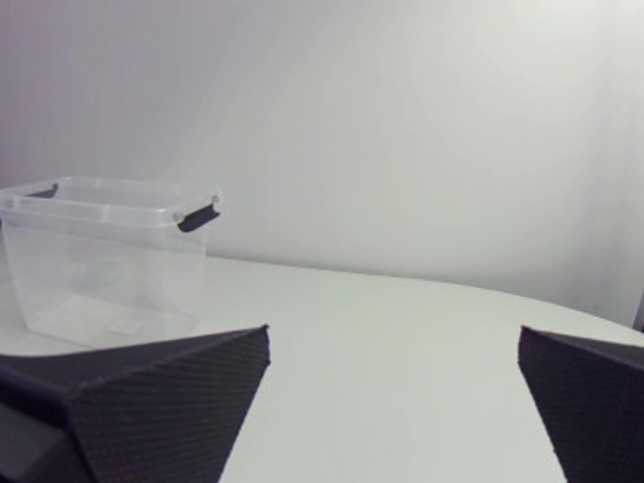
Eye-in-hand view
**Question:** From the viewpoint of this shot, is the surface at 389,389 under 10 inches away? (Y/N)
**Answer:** N

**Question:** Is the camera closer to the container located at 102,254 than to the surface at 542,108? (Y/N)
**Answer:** Y

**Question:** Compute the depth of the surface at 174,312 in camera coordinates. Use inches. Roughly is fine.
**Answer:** Around 18 inches.

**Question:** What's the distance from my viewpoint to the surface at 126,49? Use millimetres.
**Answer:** I'd say 761 millimetres.

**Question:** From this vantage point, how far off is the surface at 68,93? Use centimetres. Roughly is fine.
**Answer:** The camera is 80 centimetres from the surface at 68,93.

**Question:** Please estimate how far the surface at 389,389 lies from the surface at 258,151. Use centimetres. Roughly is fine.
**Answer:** Close to 54 centimetres.

